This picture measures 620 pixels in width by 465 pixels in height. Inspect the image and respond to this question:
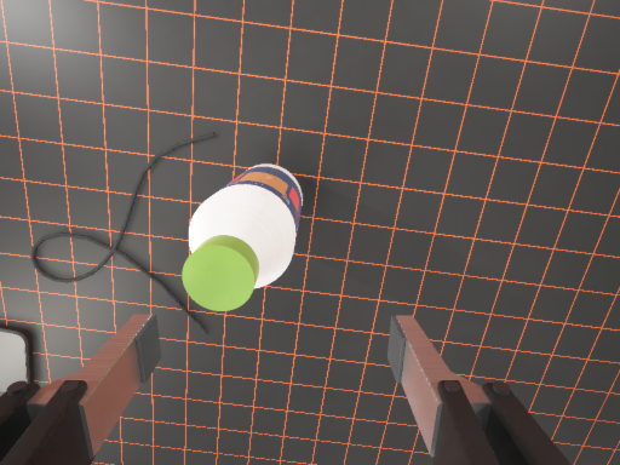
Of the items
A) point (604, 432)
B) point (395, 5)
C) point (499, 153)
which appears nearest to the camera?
point (395, 5)

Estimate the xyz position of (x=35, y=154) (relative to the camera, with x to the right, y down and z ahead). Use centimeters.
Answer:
(-21.9, -6.2, 28.1)

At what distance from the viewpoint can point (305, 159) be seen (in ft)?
0.912

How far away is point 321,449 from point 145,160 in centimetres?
33.3

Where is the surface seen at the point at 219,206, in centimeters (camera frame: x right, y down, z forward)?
(-4.4, -1.3, 17.2)

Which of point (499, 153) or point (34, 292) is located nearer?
point (499, 153)

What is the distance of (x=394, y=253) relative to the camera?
11.86 inches

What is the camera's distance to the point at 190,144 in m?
0.276

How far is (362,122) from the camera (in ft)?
0.881

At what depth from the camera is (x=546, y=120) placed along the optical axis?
0.265 m

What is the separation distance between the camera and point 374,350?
332 mm

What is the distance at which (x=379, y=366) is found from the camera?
0.337m

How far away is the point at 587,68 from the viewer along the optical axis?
254 mm

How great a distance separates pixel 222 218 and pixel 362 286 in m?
0.179

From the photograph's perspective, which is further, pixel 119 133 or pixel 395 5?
pixel 119 133

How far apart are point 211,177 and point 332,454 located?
12.28 inches

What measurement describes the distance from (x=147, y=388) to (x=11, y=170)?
0.756ft
